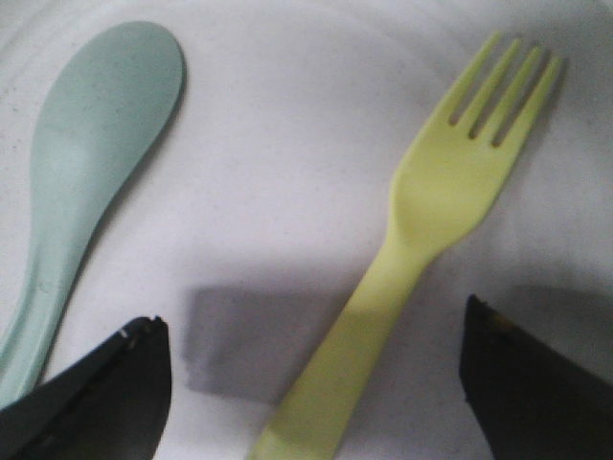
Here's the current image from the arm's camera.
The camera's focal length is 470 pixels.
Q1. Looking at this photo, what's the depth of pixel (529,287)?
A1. About 12.5 cm.

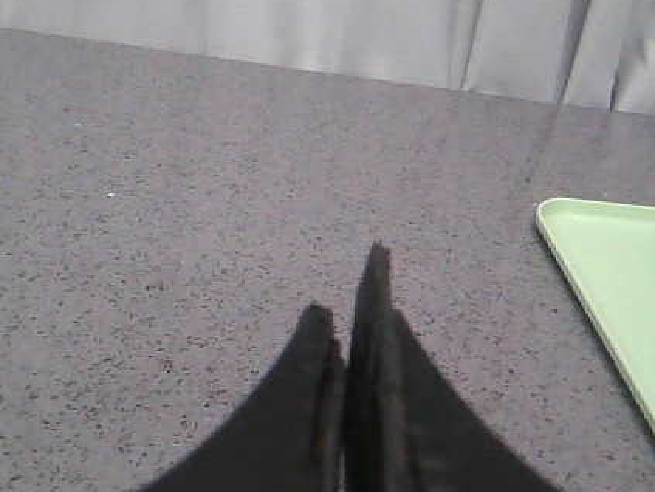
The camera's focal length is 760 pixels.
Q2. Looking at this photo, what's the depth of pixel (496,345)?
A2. About 42.8 cm.

